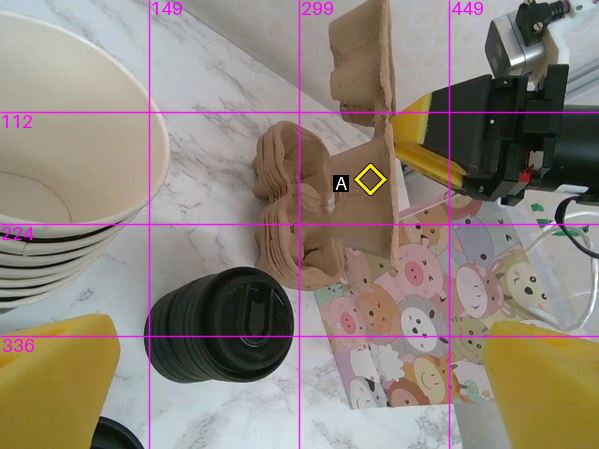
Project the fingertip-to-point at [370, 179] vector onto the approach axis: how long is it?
6.3 in

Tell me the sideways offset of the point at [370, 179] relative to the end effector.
1.7 in to the right

